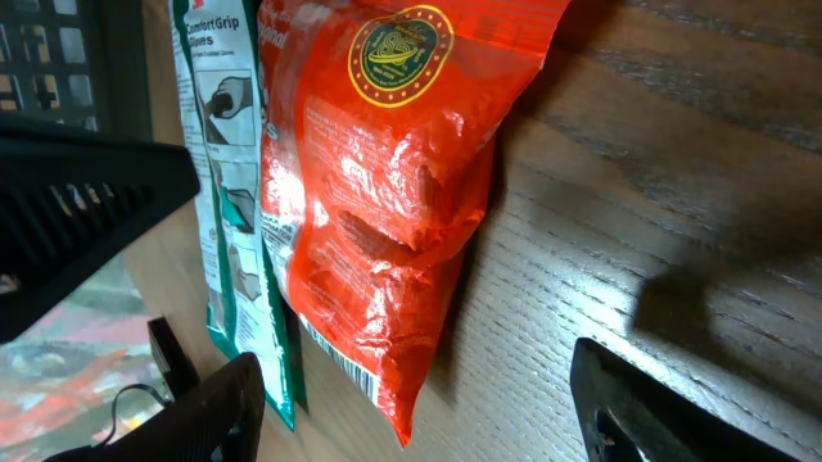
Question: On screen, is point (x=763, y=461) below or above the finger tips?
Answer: below

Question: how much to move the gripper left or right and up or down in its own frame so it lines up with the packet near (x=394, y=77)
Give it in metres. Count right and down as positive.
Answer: -0.003, -0.063

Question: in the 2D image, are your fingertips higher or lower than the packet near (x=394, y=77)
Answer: lower

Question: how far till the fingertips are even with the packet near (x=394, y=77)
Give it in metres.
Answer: 0.036

